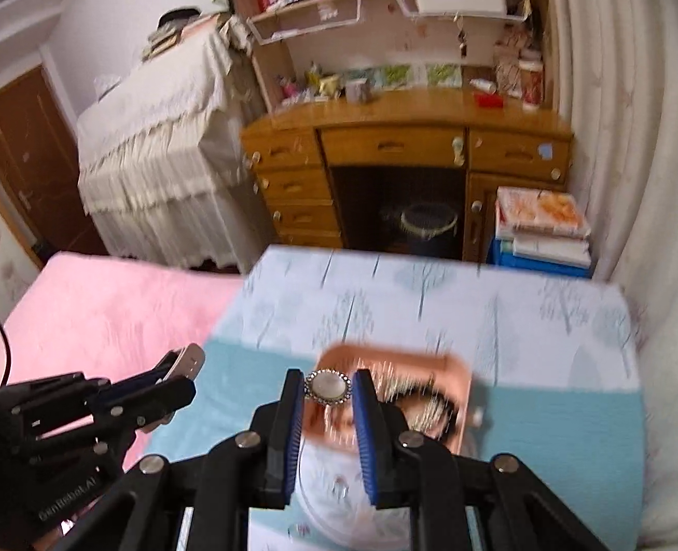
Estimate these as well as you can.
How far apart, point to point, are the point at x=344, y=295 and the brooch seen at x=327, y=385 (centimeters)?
Around 37.3 cm
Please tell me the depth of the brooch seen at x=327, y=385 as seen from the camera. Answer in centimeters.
Around 12.2 cm
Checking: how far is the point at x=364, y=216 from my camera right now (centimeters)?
Around 142.1 cm
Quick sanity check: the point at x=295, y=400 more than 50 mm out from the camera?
Yes
